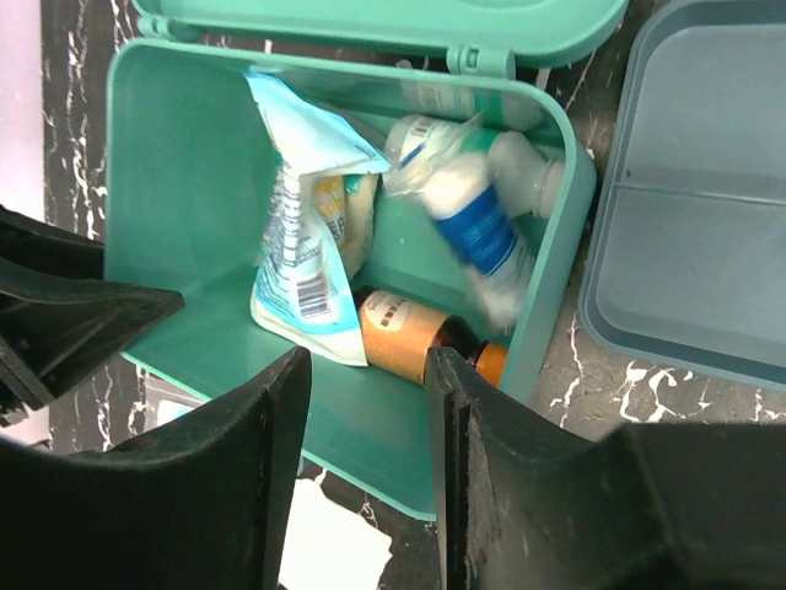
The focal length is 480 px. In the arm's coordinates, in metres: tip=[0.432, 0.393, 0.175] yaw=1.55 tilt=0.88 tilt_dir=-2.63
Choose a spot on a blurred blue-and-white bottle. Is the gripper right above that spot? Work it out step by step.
Blurred blue-and-white bottle: pixel (479, 234)
Going straight down, the gripper lands at: (485, 304)
Error right in the image: about 0.007 m
Error up in the image: about 0.035 m
Image right, in the arm's axes = (cos(yaw), sin(yaw)) = (cos(1.55), sin(1.55)) = (0.021, 1.000)
Image up, in the arm's axes = (-sin(yaw), cos(yaw)) = (-1.000, 0.021)
Move = error right * image right + error up * image up = 0.007 * (0.021, 1.000) + 0.035 * (-1.000, 0.021) = (-0.035, 0.008) m
New position = tip + move = (0.432, 0.393) + (-0.035, 0.008) = (0.397, 0.401) m
Length of the move = sqrt((-0.035)^2 + 0.008^2) = 0.036 m
Lined up (within 0.02 m)? 0.036 >= 0.02, so no
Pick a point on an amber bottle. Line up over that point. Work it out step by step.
Amber bottle: pixel (405, 332)
Going straight down, the gripper lands at: (485, 304)
Error right in the image: about -0.044 m
Error up in the image: about -0.019 m
Image right, in the arm's axes = (cos(yaw), sin(yaw)) = (cos(1.55), sin(1.55)) = (0.021, 1.000)
Image up, in the arm's axes = (-sin(yaw), cos(yaw)) = (-1.000, 0.021)
Move = error right * image right + error up * image up = -0.044 * (0.021, 1.000) + (-0.019) * (-1.000, 0.021) = (0.018, -0.044) m
New position = tip + move = (0.432, 0.393) + (0.018, -0.044) = (0.450, 0.349) m
Length of the move = sqrt(0.018^2 + (-0.044)^2) = 0.048 m
Lined up already (within 0.02 m)? 0.048 >= 0.02, so no
